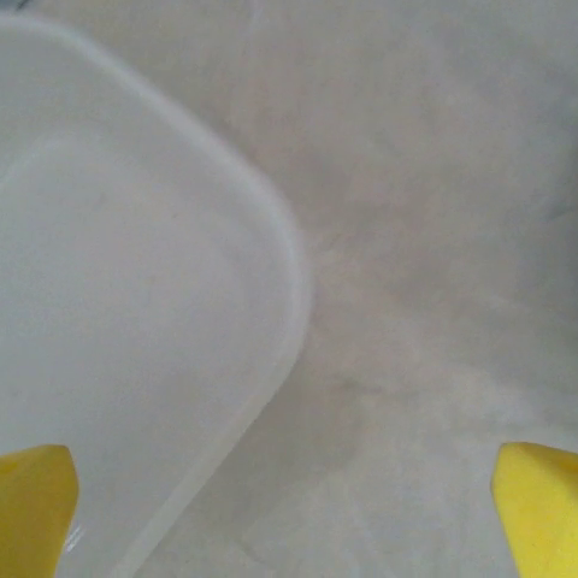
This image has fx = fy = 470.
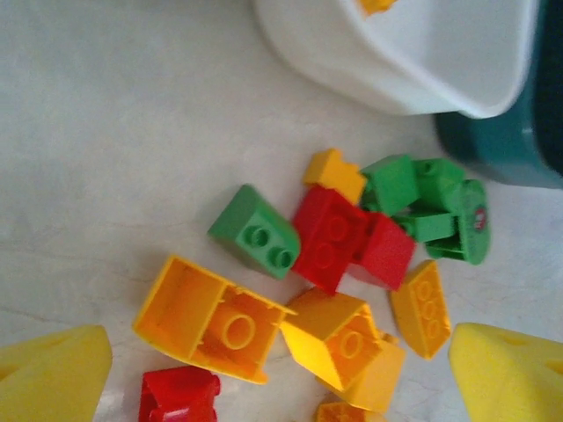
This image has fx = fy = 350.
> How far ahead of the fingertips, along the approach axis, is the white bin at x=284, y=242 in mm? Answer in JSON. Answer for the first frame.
{"estimate_mm": 133}
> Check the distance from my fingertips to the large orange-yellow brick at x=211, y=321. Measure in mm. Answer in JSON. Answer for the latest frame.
{"estimate_mm": 46}
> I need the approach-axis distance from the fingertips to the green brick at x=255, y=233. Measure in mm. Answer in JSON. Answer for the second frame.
{"estimate_mm": 57}
